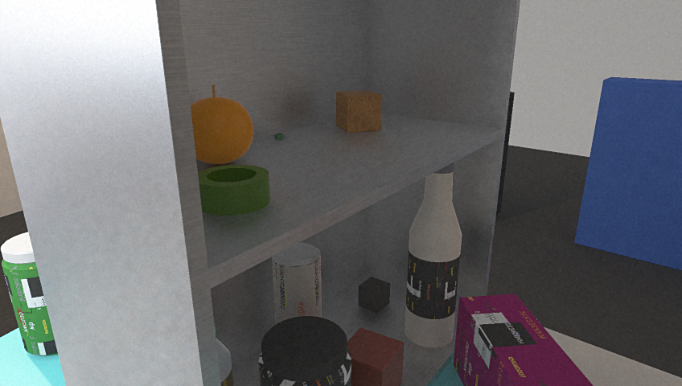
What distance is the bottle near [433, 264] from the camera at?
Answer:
Depth: 20.7 inches.
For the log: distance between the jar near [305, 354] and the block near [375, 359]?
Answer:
They're about 3.9 inches apart.
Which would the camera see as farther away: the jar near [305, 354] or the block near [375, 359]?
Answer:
The block is deeper.
